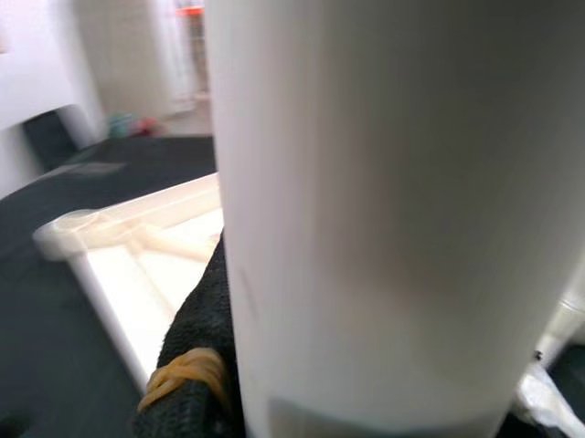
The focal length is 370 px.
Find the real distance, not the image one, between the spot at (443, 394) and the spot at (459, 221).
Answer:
3.3 centimetres
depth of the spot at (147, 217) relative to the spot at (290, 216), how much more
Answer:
By about 41.7 centimetres.
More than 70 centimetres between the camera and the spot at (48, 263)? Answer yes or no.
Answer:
No.
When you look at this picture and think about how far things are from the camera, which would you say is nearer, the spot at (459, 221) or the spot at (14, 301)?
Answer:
The spot at (459, 221), it seems.
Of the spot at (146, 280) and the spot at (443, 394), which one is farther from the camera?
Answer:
I'd go with the spot at (146, 280).
